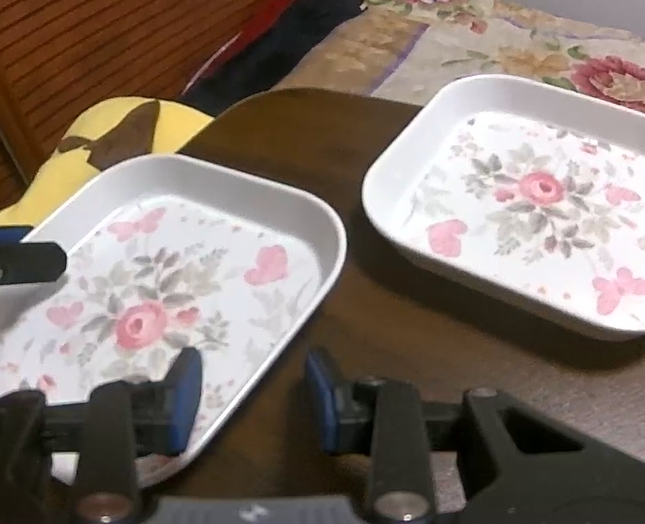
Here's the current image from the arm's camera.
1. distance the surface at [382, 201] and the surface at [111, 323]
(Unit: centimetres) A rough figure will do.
13
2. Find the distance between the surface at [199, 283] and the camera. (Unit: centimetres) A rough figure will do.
21
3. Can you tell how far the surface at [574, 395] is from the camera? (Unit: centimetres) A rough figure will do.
16
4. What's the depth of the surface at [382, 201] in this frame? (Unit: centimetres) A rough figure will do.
21
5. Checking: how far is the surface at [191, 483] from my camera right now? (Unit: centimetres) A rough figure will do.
16
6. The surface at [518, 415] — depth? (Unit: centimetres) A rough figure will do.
9
